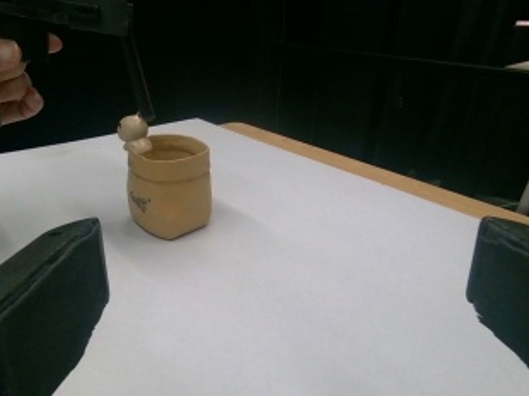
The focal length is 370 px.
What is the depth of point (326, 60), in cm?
137.2
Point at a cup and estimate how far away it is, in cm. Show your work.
Pixel: (168, 176)
Edge pixels: (128, 186), (210, 186)
Size in pixels = 210 - 128 = 82 px
True size ~ 7.3 cm
Depth = focal length * true size / size in pixels = 370 * 7.3 / 82 = 32.9 cm
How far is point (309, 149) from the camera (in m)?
0.641
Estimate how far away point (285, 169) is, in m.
0.505
